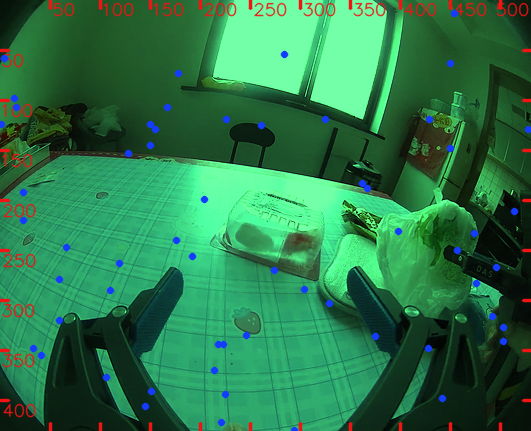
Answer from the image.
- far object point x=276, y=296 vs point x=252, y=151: Point x=252, y=151.
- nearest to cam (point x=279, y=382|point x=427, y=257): Point x=279, y=382.
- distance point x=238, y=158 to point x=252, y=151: 4.0 inches.
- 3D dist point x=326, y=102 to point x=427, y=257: 58.9 inches.
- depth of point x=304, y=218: 10.1 inches.
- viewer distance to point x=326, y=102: 53.4 inches.
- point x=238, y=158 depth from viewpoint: 50.4 inches.
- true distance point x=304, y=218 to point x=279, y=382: 7.5 inches.
